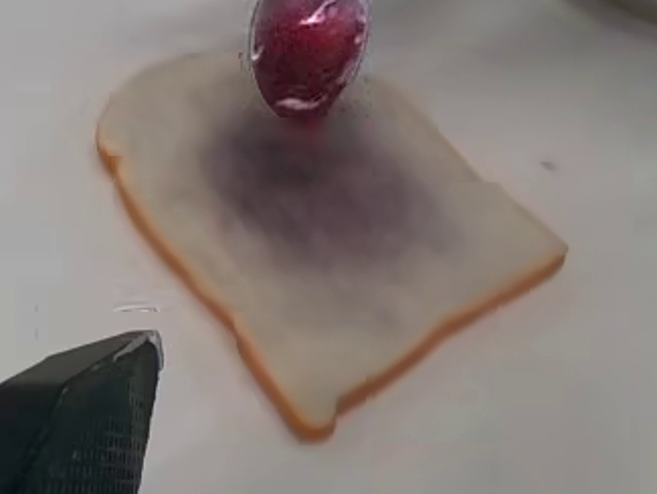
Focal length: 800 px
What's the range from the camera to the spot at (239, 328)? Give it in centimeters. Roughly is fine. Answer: 21 centimeters
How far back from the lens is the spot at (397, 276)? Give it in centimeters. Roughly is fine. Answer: 23 centimeters
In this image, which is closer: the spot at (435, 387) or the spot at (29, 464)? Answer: The spot at (29, 464)
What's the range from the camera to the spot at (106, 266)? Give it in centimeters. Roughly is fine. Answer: 23 centimeters
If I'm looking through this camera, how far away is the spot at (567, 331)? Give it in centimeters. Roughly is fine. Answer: 24 centimeters
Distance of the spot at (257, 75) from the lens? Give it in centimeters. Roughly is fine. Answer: 22 centimeters
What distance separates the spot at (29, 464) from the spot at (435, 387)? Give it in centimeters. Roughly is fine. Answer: 16 centimeters
